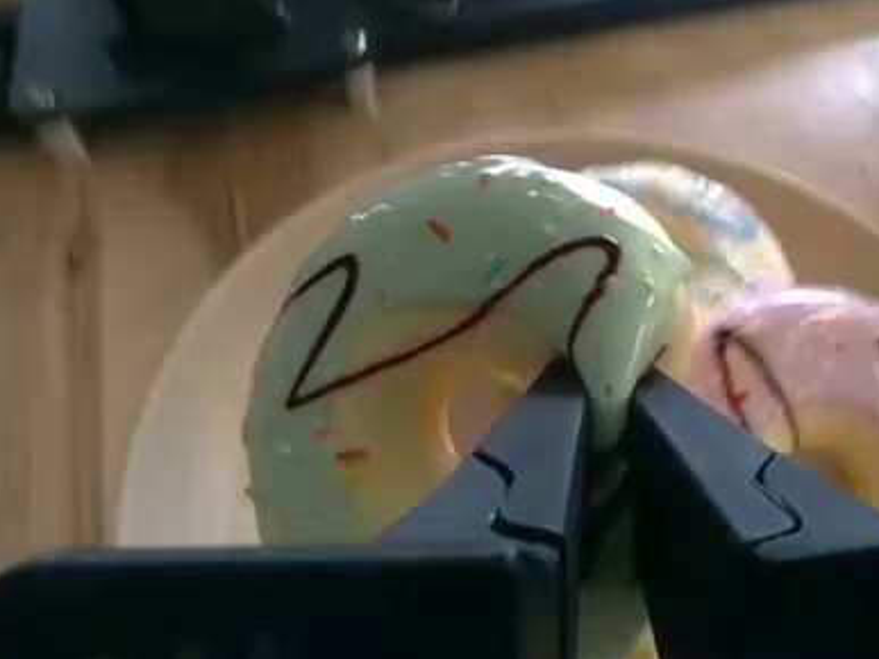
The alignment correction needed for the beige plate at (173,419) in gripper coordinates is 9.1 centimetres left and 3.2 centimetres down.
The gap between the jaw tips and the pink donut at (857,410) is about 5.5 centimetres.
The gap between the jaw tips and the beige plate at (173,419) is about 10.5 centimetres.
